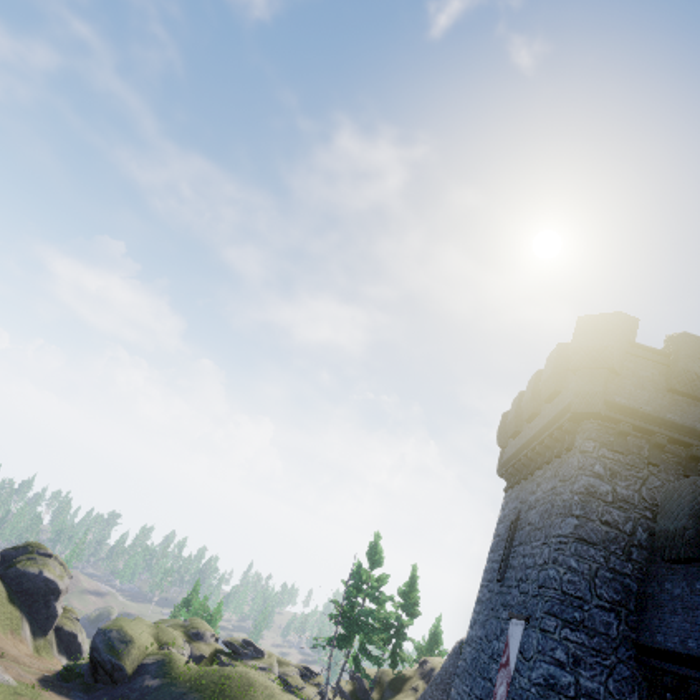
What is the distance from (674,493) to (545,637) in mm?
4840

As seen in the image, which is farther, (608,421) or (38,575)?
(38,575)

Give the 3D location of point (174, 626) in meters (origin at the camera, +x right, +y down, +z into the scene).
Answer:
(-12.40, 19.74, 37.30)

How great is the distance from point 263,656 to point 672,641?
3165 cm

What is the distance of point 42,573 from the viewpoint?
40.5m

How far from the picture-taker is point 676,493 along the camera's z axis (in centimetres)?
1245

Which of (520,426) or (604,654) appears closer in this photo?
(604,654)

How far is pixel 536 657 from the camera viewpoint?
1307 centimetres

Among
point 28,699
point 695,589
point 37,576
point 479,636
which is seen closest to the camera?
point 695,589

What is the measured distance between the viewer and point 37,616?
4041 centimetres

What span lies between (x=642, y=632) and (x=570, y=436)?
556 cm

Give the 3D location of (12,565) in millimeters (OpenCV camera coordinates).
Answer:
(-25289, 16275, 39806)

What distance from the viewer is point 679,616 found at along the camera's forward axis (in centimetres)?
1151

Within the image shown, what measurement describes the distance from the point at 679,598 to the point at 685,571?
0.61m

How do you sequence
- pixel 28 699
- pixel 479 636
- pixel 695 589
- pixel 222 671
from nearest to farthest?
pixel 695 589
pixel 479 636
pixel 28 699
pixel 222 671

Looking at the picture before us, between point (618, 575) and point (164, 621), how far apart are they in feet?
120

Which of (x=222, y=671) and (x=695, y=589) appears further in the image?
(x=222, y=671)

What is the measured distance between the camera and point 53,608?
4140cm

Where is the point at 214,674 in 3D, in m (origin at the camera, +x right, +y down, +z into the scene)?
(-6.62, 15.98, 25.66)

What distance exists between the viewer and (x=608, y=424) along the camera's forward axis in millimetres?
15277

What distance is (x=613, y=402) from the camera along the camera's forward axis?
1502 centimetres

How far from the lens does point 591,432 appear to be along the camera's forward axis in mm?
15287

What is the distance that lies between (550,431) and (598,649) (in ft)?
22.2
